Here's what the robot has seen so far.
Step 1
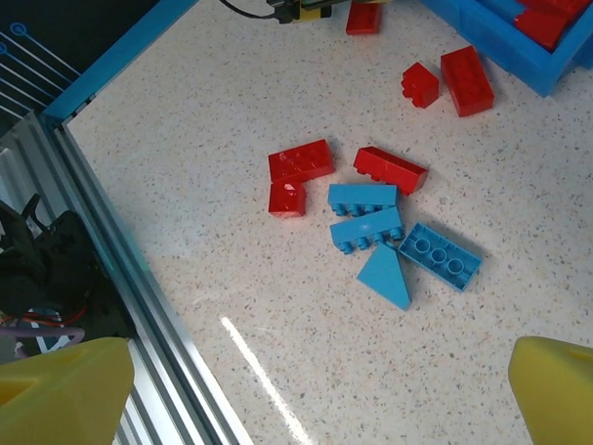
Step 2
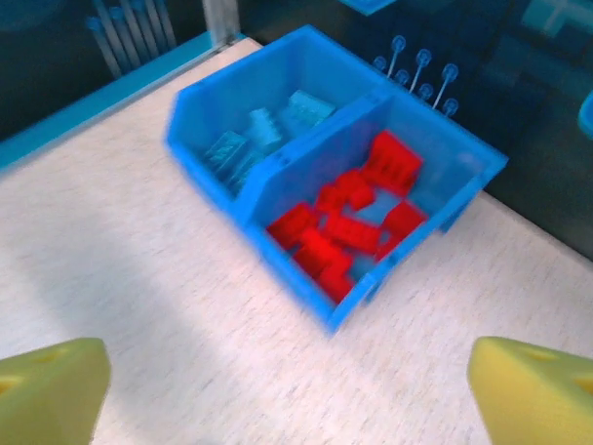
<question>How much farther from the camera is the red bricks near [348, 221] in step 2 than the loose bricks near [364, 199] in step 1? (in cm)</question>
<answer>9.8 cm</answer>
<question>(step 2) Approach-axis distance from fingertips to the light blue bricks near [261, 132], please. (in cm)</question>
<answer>43.9 cm</answer>
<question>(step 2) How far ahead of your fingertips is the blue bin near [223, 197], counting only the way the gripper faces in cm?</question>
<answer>32.3 cm</answer>
